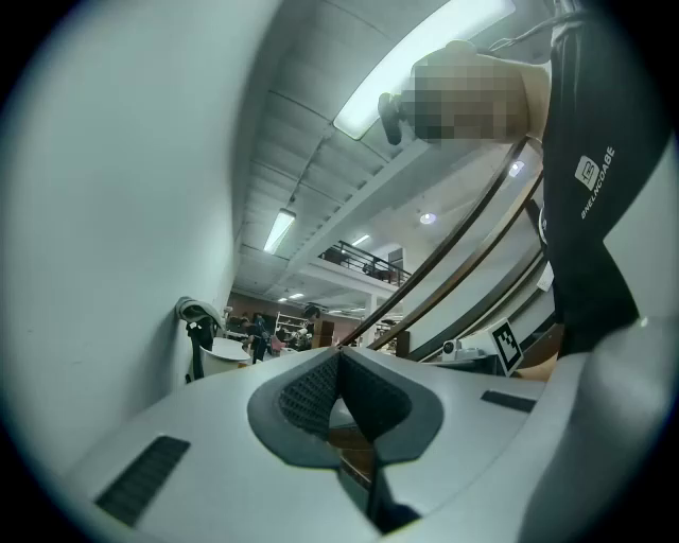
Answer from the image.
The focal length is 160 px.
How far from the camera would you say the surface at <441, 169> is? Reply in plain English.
The surface at <441, 169> appears at a camera distance of 109.2 centimeters.
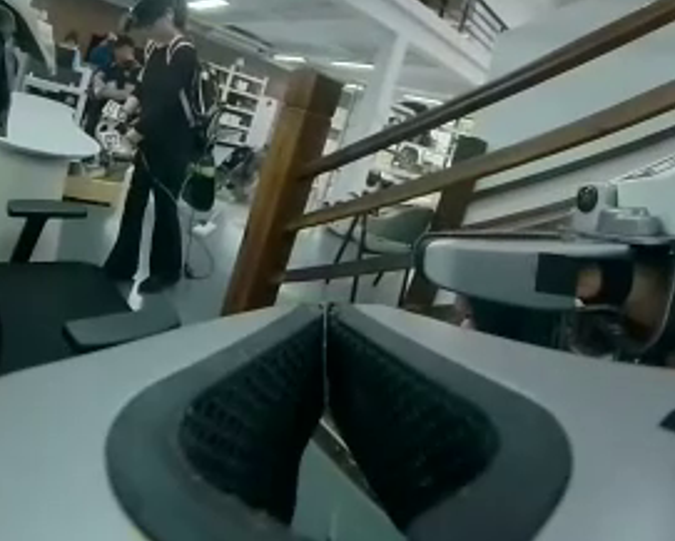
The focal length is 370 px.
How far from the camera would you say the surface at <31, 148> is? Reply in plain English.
The surface at <31, 148> appears at a camera distance of 106.0 centimeters.
